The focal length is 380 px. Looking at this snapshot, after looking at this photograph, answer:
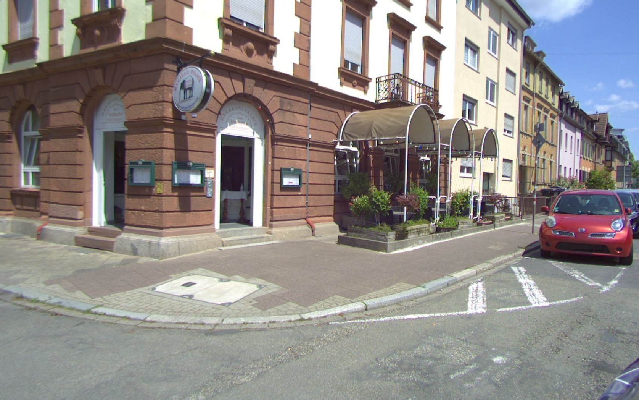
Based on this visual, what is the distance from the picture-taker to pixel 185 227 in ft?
26.3

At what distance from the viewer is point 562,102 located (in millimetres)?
34333

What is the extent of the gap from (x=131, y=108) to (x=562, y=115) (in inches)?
1433

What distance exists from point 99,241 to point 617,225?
10.9 m

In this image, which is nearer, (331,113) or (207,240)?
(207,240)

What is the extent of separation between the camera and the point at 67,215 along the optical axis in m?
9.11

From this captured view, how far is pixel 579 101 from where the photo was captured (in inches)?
1554

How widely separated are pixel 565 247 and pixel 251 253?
6.63m

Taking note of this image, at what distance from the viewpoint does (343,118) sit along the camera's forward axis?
1181cm

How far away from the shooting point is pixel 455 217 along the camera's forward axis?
1135cm

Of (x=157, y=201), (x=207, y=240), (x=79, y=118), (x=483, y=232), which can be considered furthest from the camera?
(x=483, y=232)

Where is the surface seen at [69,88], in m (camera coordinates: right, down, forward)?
(-5.92, -2.53, 8.94)

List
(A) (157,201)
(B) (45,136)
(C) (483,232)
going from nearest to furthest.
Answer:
1. (A) (157,201)
2. (B) (45,136)
3. (C) (483,232)

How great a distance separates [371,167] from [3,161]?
432 inches

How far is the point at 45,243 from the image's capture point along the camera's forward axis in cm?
900

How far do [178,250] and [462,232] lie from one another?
7.92 meters

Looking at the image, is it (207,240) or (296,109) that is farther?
(296,109)

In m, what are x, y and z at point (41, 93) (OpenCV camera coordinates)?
(-7.17, -2.64, 9.78)

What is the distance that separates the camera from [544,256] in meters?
8.51

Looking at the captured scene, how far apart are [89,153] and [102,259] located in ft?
9.63

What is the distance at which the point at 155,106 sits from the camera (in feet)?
25.1

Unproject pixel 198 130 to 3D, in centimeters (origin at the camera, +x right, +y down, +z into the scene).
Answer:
(-261, -144, 816)

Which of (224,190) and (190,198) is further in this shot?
(224,190)
